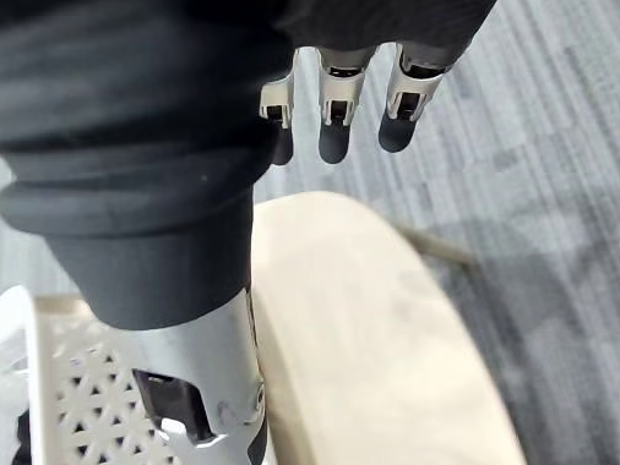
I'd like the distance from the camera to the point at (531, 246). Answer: 527 millimetres.
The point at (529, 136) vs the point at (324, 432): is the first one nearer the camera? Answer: No.
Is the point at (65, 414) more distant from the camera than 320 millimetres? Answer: No.
